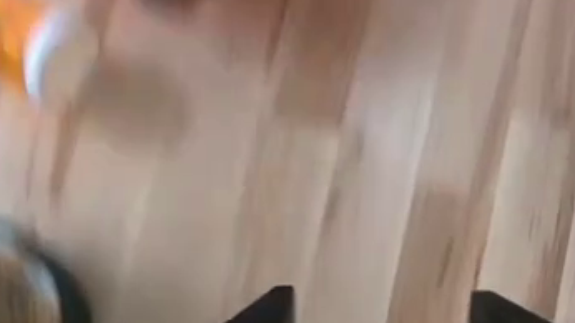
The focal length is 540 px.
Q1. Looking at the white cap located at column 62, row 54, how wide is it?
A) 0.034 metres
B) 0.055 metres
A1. A) 0.034 metres

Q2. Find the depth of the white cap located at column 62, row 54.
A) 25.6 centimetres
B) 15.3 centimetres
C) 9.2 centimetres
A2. A) 25.6 centimetres

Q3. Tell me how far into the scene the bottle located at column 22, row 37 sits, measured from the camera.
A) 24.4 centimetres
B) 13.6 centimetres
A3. A) 24.4 centimetres

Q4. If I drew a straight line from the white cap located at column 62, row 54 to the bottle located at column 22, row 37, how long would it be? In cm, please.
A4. 1.7 centimetres.

